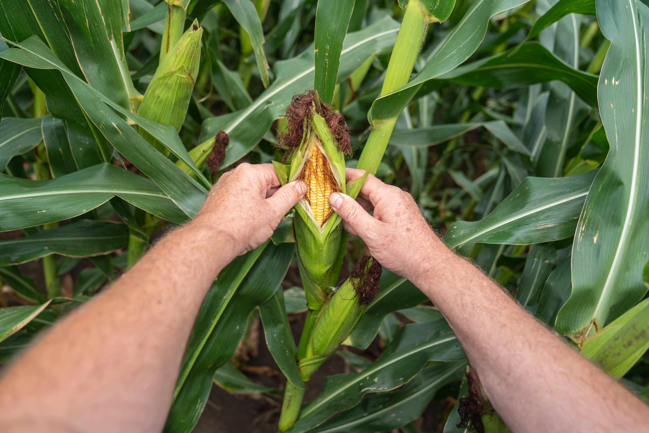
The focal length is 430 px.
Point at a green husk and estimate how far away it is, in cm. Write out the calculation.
Pixel: (304, 222)
Opposite edges: (314, 107), (318, 309)
Span in the image = sqrt((318 - 314)**2 + (309 - 107)**2) = 202 px
Physical span ~ 21.2 cm
Depth = focal length * physical span / span in the image = 430 * 21.2 / 202 = 45.1 cm
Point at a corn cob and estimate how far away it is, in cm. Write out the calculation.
Pixel: (320, 178)
Opposite edges: (313, 93), (319, 309)
Span in the image = sqrt((319 - 313)**2 + (309 - 93)**2) = 216 px
Physical span ~ 22.5 cm
Depth = focal length * physical span / span in the image = 430 * 22.5 / 216 = 44.8 cm
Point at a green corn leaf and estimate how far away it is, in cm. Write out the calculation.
Pixel: (291, 86)
Opposite edges: (202, 140), (394, 21)
Span in the image = sqrt((394 - 202)**2 + (140 - 21)**2) = 226 px
Physical span ~ 31.4 cm
Depth = focal length * physical span / span in the image = 430 * 31.4 / 226 = 59.7 cm
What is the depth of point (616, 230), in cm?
44.0
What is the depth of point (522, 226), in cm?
48.3
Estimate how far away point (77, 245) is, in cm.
59.2
